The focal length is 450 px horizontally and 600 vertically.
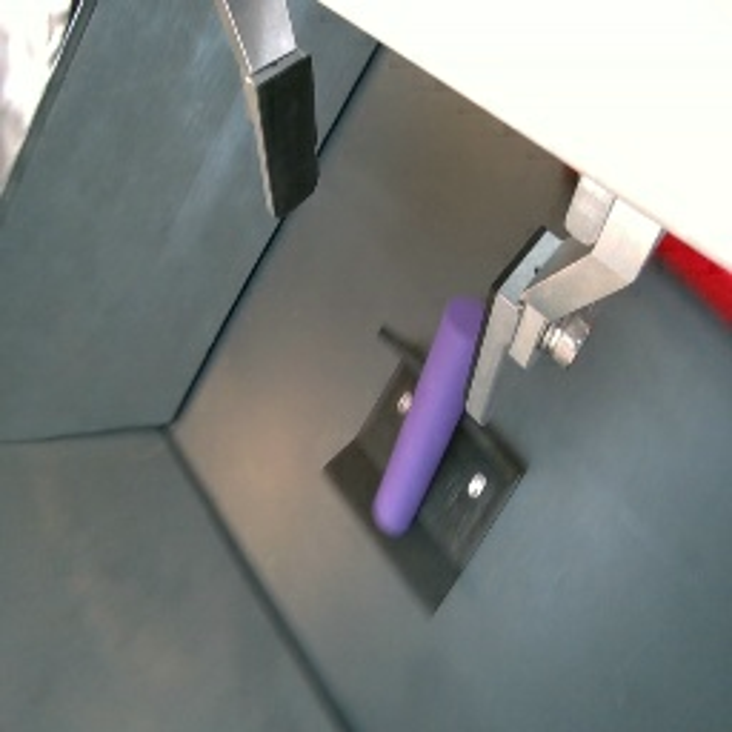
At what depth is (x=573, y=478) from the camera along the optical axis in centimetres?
32.7

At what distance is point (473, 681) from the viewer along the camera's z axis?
34.3 cm

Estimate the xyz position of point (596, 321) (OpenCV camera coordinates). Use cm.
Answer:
(17.7, -2.5, 33.0)

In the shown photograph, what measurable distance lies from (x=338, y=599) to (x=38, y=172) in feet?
1.284

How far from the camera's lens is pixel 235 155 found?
16.52 inches

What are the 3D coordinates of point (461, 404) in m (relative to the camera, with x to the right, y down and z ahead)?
(0.064, 0.018, 0.276)

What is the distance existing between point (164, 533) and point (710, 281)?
1.538 feet

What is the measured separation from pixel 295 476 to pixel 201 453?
0.116 m

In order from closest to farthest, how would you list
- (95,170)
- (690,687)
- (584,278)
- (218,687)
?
1. (584,278)
2. (690,687)
3. (218,687)
4. (95,170)

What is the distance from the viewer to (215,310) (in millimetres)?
455

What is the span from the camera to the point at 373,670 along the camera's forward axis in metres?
0.375

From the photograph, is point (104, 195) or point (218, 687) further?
point (104, 195)

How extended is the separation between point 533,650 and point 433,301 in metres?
0.217

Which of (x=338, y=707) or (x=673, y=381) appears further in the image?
(x=338, y=707)

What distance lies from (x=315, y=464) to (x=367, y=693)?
152 mm

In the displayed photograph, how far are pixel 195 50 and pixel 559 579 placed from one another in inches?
17.46

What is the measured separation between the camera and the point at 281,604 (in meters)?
0.415

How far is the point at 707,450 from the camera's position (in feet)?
0.973

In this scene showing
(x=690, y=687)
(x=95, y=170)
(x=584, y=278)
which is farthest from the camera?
(x=95, y=170)

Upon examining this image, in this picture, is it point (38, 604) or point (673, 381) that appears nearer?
point (673, 381)

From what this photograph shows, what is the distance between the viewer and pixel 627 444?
315 mm

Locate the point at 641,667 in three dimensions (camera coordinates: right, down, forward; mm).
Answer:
(193, 154, 301)

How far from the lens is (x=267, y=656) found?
1.278ft
